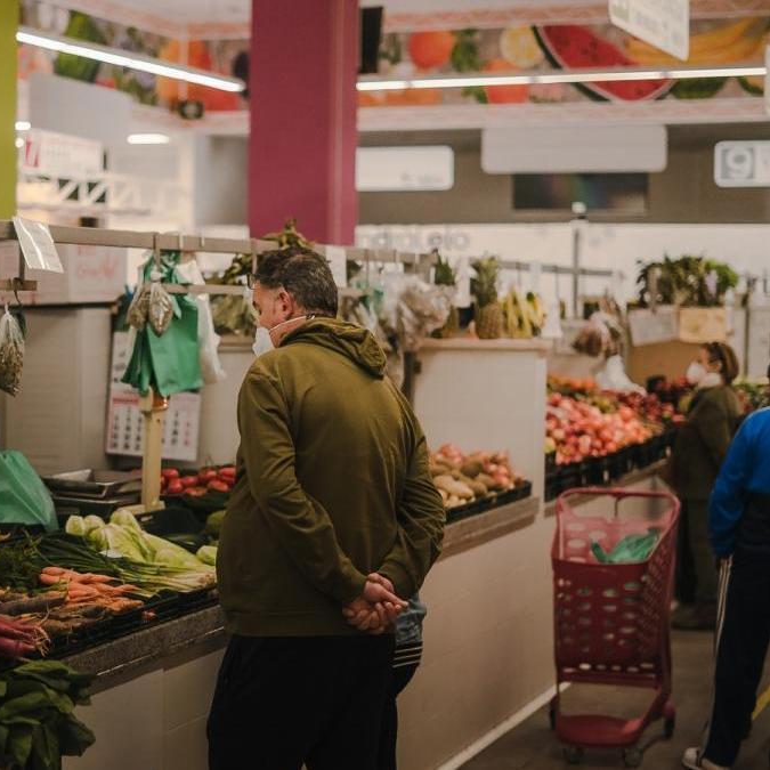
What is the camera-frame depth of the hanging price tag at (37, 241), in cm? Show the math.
Opposite edges: (12, 217), (64, 272)
Real size parallel to the image plane ~ 21.7 cm
Apparent size = sqrt((64 - 12)**2 + (272 - 217)**2) = 76 px
Focal length ~ 1500 px
Depth = focal length * real size / apparent size = 1500 * 21.7 / 76 = 428.3 cm
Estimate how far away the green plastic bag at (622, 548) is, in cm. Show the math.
Opposite edges: (589, 551), (658, 536)
Real size parallel to the image plane ~ 30.6 cm
Apparent size = sqrt((658 - 589)**2 + (551 - 536)**2) = 71 px
Depth = focal length * real size / apparent size = 1500 * 30.6 / 71 = 646.5 cm
